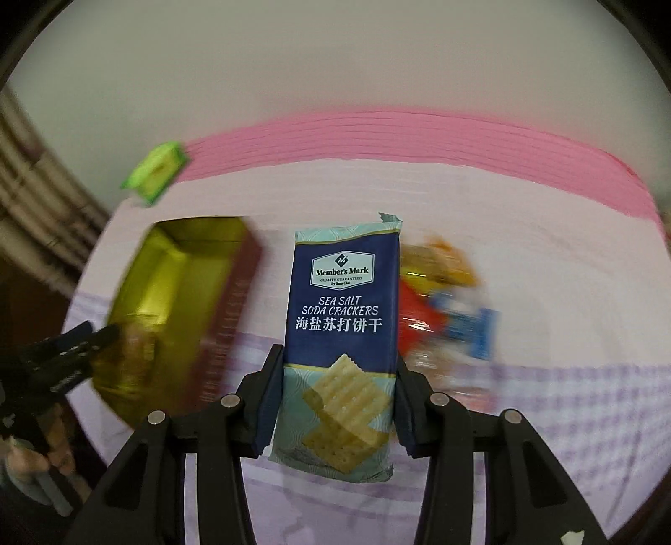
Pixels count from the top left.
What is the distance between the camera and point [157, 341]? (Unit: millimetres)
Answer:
235mm.
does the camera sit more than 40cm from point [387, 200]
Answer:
No.
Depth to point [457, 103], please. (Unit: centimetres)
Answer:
29.9cm.
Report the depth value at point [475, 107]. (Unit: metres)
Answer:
0.292m.
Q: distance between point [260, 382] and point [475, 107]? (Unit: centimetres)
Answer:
45.0cm.
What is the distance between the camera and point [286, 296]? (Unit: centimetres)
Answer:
23.1cm.
